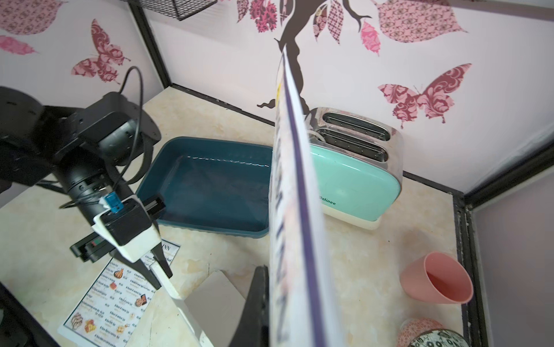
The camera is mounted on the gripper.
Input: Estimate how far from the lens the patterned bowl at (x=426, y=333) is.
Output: 0.319 m.
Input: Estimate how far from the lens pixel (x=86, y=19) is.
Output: 0.598 m.
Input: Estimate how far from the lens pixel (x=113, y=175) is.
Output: 0.257 m.
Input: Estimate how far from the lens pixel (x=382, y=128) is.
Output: 0.451 m.
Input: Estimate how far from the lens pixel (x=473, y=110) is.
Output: 0.471 m.
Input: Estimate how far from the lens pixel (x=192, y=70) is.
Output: 0.790 m.
